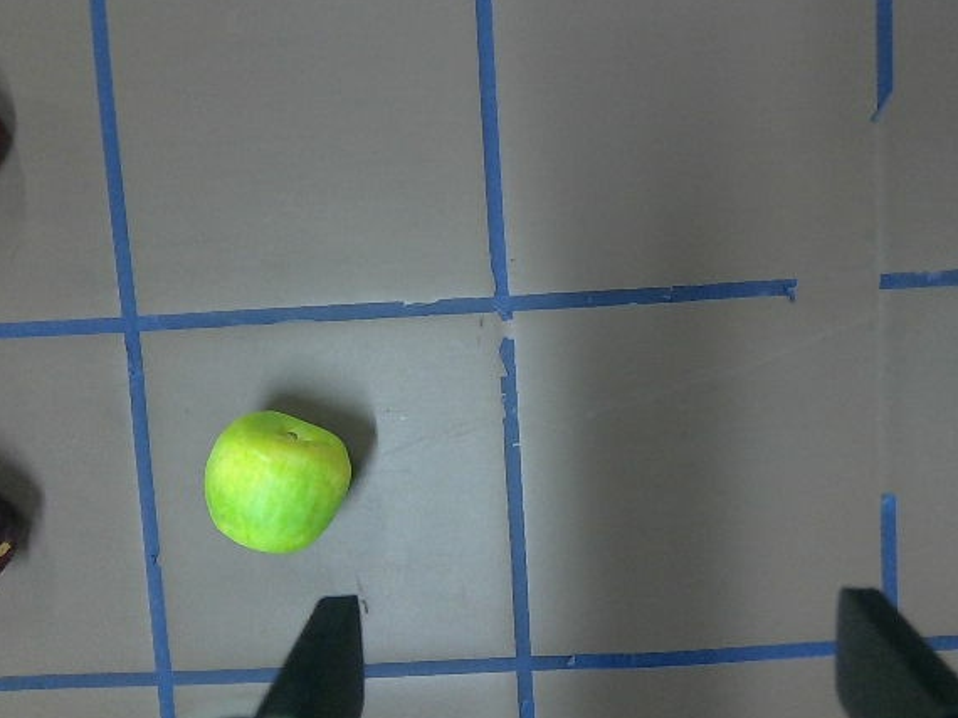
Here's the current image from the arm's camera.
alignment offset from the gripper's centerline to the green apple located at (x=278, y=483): Left by 157 mm; down by 59 mm.
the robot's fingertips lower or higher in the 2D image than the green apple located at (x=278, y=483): Lower.
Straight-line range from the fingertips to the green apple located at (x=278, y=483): 315 mm.
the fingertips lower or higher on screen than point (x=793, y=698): Higher.
